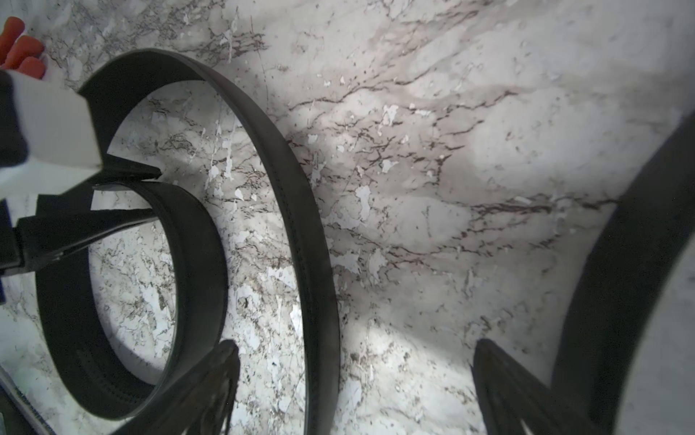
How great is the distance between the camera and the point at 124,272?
0.22 meters

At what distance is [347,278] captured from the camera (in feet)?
0.45

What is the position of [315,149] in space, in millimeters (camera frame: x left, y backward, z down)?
(21, -148, -37)

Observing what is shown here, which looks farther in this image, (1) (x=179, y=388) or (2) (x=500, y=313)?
(2) (x=500, y=313)

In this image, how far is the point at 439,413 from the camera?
0.390 ft

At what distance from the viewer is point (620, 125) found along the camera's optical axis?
97mm

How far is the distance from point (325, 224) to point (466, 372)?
0.324ft

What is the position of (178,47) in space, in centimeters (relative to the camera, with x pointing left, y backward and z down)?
(13.9, -19.8, -12.8)

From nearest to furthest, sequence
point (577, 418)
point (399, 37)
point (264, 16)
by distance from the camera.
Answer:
point (577, 418) < point (399, 37) < point (264, 16)

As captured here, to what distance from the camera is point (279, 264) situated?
0.16 metres

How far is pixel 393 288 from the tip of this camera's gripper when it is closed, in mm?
43

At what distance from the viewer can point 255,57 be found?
0.17 m

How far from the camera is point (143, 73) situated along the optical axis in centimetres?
19.0

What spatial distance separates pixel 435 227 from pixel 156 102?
0.24 metres

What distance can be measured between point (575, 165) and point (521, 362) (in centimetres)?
8.2

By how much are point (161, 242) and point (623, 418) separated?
11.25 inches

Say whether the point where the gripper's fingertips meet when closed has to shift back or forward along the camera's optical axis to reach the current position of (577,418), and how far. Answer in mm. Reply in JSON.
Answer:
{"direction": "back", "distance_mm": 34}

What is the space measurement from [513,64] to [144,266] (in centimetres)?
28.8

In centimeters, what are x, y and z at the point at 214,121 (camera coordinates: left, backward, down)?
(10.1, -18.1, -6.5)

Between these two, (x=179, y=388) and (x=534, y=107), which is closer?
(x=179, y=388)

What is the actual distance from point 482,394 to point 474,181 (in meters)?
0.08

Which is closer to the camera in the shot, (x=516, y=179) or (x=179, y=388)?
(x=179, y=388)

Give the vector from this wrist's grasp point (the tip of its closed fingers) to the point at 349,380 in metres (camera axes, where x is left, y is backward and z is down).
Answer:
(0.000, -0.041, 0.035)

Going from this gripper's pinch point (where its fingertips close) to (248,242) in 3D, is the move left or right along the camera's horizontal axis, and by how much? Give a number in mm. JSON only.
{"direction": "left", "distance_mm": 69}

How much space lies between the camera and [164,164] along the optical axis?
0.661 feet

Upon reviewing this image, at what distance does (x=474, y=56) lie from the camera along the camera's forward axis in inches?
4.60

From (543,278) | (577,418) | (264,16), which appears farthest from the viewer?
(264,16)
